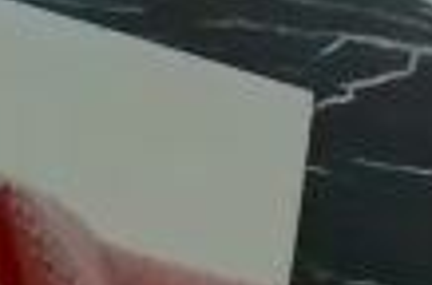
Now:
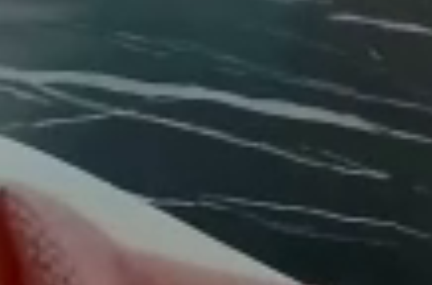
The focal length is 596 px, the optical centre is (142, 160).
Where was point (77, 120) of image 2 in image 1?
out of view
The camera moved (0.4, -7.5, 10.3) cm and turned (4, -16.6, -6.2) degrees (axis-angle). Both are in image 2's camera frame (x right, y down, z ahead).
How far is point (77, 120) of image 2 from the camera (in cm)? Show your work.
Match in image 1: out of view, so can't triangulate
Estimated depth: about 32.3 cm
